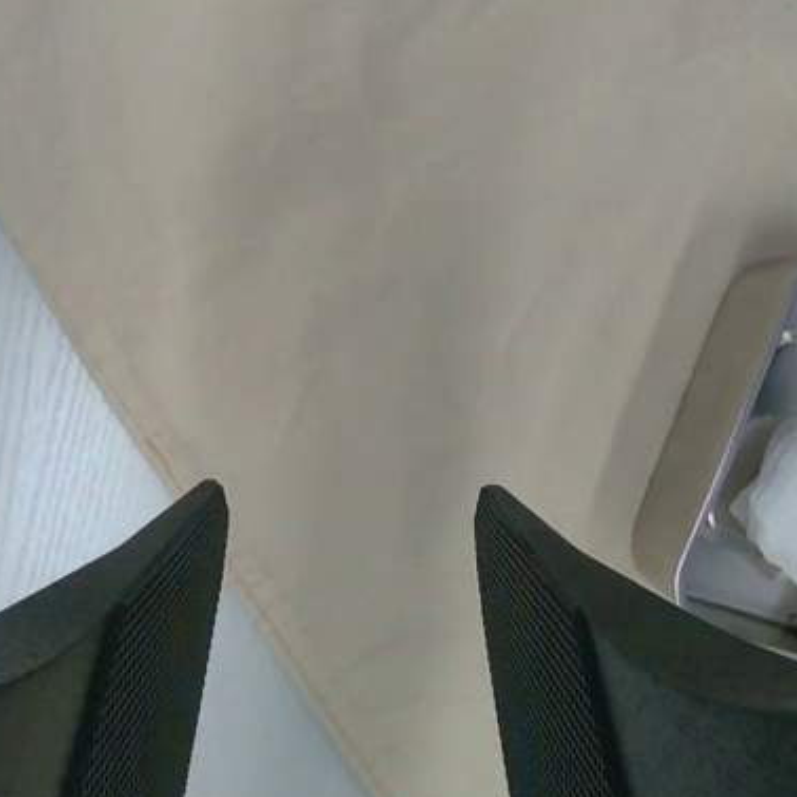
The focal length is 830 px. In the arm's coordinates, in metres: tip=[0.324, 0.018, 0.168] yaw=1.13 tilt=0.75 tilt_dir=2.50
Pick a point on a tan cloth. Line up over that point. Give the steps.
Tan cloth: pixel (386, 184)
Where the gripper would land: (275, 395)
Offset right in the picture ≈ 0.040 m
Offset up in the picture ≈ 0.076 m
Picture right, in the arm's axes = (cos(yaw), sin(yaw)) = (cos(1.13), sin(1.13)) = (0.427, 0.904)
Picture up, in the arm's axes = (-sin(yaw), cos(yaw)) = (-0.904, 0.427)
Move = offset right × picture right + offset up × picture up = 0.040 × (0.427, 0.904) + 0.076 × (-0.904, 0.427) = (-0.052, 0.069) m
New position = tip + move = (0.324, 0.018) + (-0.052, 0.069) = (0.272, 0.087) m
Length of the move = √((-0.052)² + 0.069²) = 0.086 m
Already lined up (within 0.02 m)? 0.086 ≥ 0.02, so no
